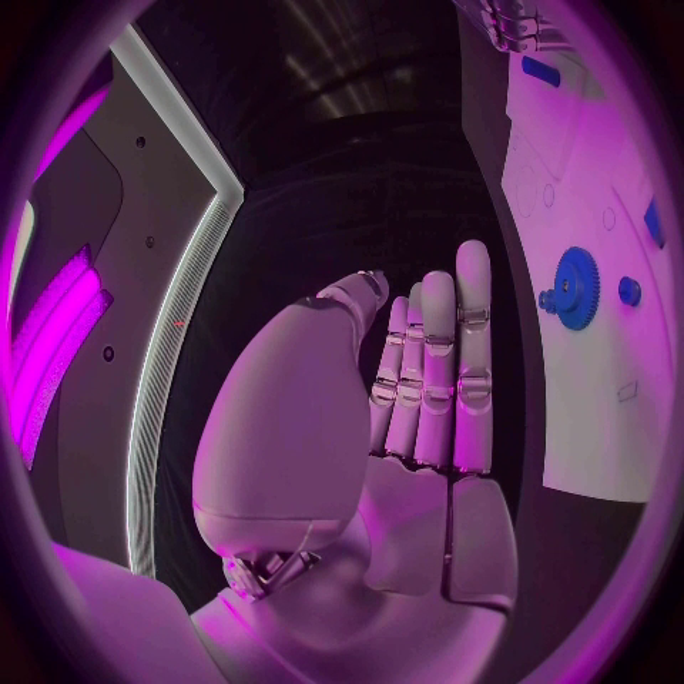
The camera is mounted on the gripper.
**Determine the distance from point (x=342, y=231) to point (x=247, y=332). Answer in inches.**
roughly 23.2 inches

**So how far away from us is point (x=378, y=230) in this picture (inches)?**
roughly 29.5 inches

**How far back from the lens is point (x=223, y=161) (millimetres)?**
roughly 1161 millimetres

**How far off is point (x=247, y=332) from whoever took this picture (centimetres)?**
roughly 85.9 centimetres

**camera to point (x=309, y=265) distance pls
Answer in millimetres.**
roughly 823 millimetres

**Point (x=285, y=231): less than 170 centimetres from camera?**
yep

